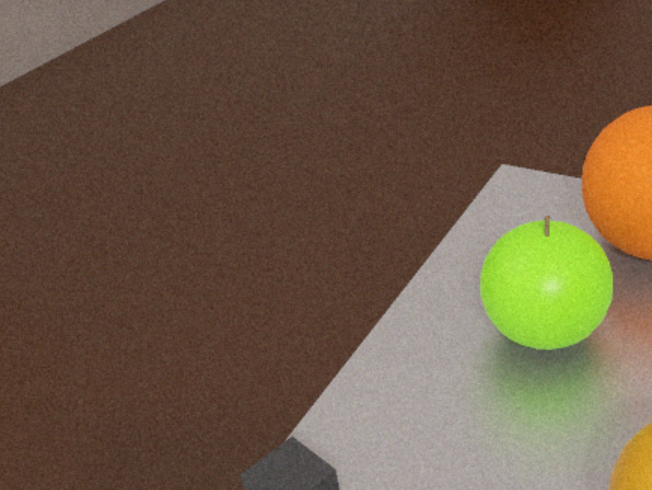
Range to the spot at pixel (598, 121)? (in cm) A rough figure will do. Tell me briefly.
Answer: 220 cm or so.
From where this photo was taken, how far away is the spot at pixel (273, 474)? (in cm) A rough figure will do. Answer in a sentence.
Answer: The spot at pixel (273, 474) sits about 36 cm away.
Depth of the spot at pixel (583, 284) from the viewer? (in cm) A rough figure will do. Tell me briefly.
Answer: 40 cm, roughly.
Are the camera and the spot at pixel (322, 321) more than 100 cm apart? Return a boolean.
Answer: True
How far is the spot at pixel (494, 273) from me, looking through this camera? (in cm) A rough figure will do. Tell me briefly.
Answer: 41 cm, roughly.
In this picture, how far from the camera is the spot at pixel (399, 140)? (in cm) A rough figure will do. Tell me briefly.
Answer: About 224 cm from the camera.
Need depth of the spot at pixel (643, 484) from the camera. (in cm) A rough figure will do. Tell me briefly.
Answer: About 29 cm.
